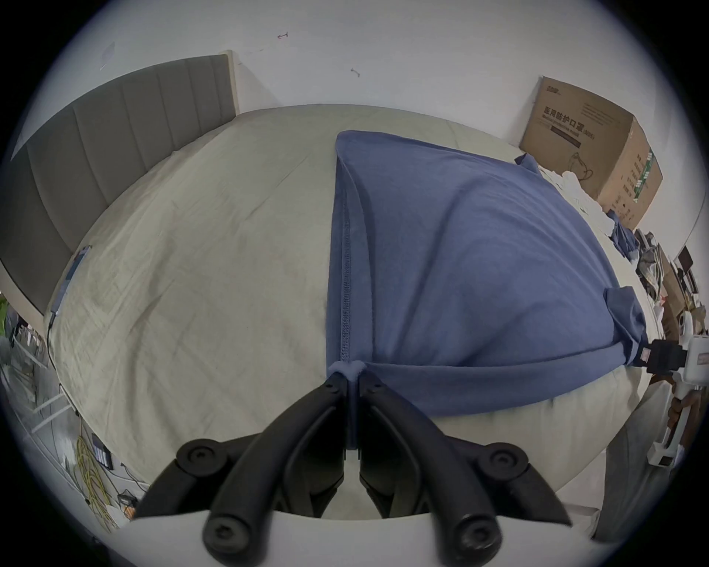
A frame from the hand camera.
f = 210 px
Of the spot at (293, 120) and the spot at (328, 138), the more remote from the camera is the spot at (293, 120).
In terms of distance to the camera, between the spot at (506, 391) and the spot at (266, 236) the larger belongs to the spot at (266, 236).
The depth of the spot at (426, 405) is 4.4 inches.
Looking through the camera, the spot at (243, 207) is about 8.0 inches away.
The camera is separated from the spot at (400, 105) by 28.6 inches.
